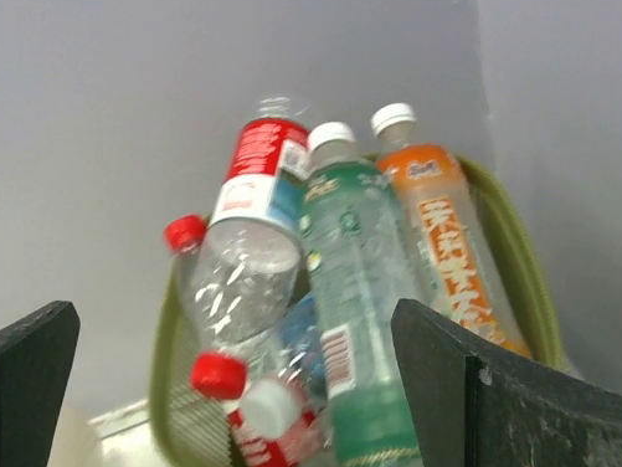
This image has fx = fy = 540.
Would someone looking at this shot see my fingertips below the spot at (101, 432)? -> No.
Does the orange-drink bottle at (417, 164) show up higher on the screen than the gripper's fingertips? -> Yes.
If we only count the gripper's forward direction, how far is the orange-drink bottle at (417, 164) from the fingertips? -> 6.9 inches ahead.
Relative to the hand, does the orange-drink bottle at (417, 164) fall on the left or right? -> Right, I think.
